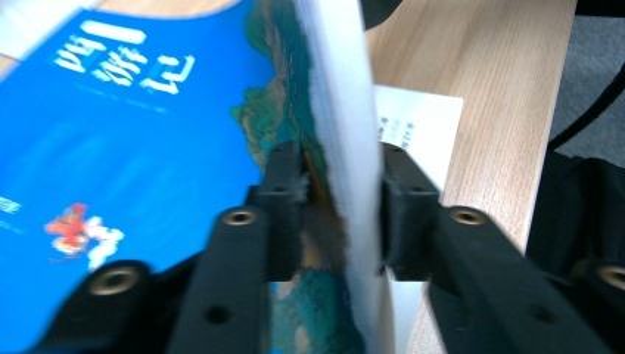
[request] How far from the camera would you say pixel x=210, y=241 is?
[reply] Pixel x=210, y=241 sits about 6.7 centimeters away.
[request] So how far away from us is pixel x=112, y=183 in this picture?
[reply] Around 17.8 centimeters.
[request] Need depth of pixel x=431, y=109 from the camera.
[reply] 17.9 centimeters or so.
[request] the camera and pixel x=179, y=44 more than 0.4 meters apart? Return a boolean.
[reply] False
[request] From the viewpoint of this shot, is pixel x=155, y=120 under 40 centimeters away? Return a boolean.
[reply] True
